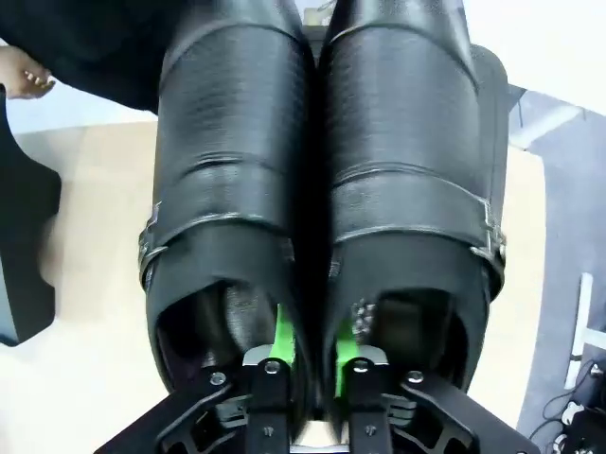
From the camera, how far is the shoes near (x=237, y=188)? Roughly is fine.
10 centimeters

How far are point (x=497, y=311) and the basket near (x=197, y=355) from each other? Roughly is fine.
not in view

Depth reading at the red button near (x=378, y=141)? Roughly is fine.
red button not visible

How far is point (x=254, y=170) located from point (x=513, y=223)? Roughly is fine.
27 centimeters

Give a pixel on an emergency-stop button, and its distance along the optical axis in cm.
not in the image

